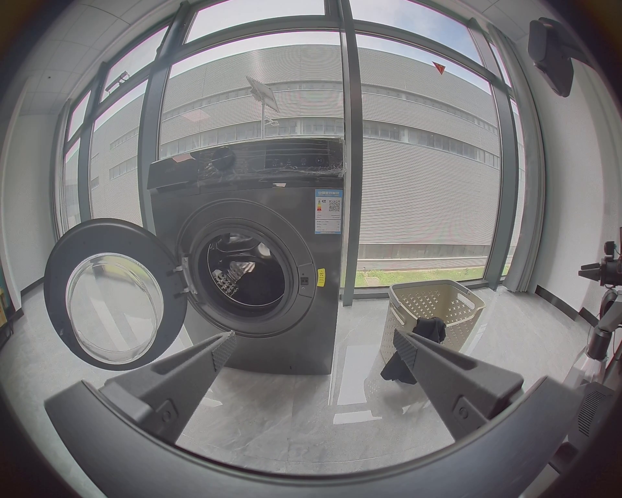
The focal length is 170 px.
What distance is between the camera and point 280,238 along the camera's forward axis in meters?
0.432

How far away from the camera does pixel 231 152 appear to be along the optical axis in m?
0.360

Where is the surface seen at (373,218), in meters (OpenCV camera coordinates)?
(0.403, -0.194, 1.026)

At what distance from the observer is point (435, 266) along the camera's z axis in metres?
1.139

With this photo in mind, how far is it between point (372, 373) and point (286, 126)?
54.20 inches

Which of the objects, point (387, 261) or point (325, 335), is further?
point (387, 261)

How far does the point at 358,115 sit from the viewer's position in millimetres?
743

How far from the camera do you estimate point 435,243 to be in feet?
3.527

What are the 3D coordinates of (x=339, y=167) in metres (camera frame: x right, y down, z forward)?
(0.066, -0.188, 0.362)

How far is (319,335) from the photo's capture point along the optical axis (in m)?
0.522

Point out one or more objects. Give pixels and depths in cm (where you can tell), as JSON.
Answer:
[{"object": "drum", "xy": [246, 273]}, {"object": "cream laundry basket", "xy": [464, 299]}, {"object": "grey washing machine", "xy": [258, 195], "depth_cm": 39.1}, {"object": "black garment", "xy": [427, 327], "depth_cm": 41.4}]

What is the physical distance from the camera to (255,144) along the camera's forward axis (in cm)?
36.1

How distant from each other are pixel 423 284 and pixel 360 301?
0.537 meters

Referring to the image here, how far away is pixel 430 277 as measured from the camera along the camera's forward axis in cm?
116.9

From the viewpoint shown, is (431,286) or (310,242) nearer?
(310,242)

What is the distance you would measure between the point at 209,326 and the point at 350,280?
0.800 metres

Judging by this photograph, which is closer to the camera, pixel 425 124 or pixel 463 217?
pixel 425 124

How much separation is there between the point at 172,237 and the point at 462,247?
1809mm
